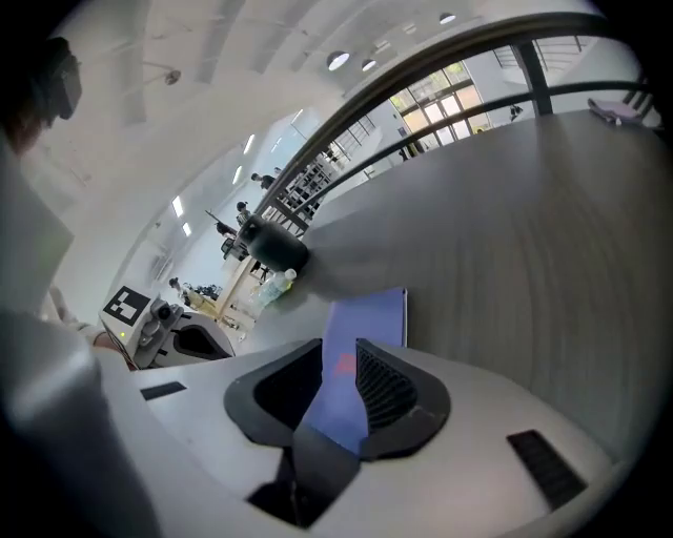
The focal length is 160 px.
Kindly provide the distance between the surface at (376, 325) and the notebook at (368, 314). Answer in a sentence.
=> The real-world distance between the surface at (376, 325) and the notebook at (368, 314) is approximately 2.3 cm.
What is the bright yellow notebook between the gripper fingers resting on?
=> The notebook is blue-purple, not yellow; it's on a gray table.
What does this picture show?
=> A fisheye view shows a gripper with black fingers at a blue-purple notebook on a gray table, with a dark railing and people in a bright indoor space behind it.
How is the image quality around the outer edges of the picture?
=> The edges are dark and distorted by the wide fisheye lens, and the left side is blurry.
